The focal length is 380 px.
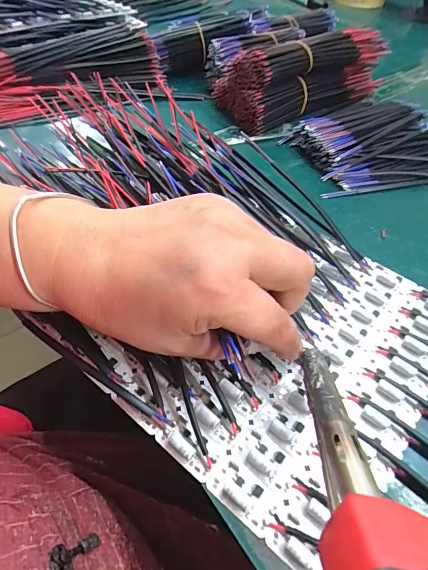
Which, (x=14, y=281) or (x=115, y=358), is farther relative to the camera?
(x=115, y=358)

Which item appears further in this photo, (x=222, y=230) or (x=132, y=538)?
(x=132, y=538)

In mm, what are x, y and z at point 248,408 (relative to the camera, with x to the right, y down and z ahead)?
(19, 69, 213)

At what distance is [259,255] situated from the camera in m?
0.17

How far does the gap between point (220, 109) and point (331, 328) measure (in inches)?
11.78

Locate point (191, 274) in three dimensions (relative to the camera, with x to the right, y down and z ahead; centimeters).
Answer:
(-1.0, -0.5, 16.3)

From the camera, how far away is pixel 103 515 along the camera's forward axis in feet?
0.80

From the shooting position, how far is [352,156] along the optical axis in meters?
0.35

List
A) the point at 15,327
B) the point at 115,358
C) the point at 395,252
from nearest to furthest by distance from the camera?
the point at 115,358 < the point at 395,252 < the point at 15,327

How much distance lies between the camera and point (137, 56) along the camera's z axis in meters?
0.45

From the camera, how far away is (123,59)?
1.464ft

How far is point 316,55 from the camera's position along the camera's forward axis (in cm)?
40.4

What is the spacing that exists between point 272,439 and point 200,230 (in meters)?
0.12

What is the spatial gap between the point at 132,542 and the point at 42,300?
160mm

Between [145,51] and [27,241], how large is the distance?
0.37m

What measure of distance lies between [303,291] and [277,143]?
24.7 cm

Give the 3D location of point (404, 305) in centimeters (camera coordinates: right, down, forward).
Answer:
(13.3, 1.4, 26.6)

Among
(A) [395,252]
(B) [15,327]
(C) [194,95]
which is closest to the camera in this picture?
(A) [395,252]

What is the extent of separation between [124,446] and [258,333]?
20.7 centimetres

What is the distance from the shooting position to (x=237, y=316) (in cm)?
17.1

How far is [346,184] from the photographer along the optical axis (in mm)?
347

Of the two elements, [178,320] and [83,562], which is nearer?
[178,320]

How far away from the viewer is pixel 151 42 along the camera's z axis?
1.474 feet
